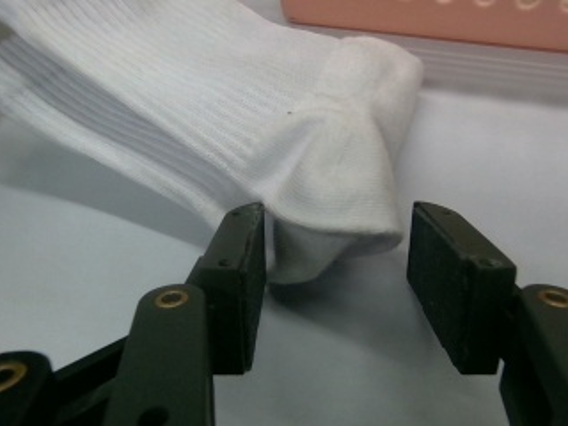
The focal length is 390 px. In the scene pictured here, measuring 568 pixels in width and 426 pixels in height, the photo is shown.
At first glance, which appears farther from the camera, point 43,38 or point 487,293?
point 43,38

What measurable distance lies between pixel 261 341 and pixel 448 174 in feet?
0.262

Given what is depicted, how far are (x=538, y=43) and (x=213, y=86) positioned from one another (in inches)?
5.26

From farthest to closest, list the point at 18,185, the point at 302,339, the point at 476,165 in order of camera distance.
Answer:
1. the point at 18,185
2. the point at 476,165
3. the point at 302,339

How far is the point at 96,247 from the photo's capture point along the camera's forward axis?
13.0cm

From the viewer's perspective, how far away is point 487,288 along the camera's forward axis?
0.210 ft

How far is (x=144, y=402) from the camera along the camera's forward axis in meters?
0.046

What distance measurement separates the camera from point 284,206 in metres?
0.093

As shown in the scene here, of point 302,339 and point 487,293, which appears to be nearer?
point 487,293

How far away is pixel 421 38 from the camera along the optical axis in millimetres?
168

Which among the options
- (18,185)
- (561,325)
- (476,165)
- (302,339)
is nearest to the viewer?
(561,325)

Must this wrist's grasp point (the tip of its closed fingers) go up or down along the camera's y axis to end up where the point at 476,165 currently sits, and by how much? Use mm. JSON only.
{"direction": "up", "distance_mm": 24}

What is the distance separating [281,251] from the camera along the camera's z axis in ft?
0.309

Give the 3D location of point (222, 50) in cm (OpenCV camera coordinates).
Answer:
(-2.0, -5.3, 12.8)

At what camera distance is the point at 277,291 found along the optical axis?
0.105 m

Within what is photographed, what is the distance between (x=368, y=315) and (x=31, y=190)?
0.429ft

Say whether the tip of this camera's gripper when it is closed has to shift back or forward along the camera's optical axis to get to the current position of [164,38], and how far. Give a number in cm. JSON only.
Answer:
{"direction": "forward", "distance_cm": 2.2}

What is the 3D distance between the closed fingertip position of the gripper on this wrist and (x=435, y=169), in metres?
0.045

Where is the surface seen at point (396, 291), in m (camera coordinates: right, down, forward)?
(0.032, 0.022, 0.107)

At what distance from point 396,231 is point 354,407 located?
0.146 feet

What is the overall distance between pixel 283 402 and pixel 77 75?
11.1 cm

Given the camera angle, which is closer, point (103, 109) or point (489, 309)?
point (489, 309)

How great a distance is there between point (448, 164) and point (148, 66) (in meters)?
0.102

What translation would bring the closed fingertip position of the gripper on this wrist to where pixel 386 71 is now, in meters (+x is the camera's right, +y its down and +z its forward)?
(0.016, -0.052, 0.005)

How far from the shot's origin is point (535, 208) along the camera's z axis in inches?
4.48

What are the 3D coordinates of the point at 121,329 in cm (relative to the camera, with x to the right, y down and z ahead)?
(-4.6, 3.3, 11.1)

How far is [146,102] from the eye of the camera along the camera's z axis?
112 millimetres
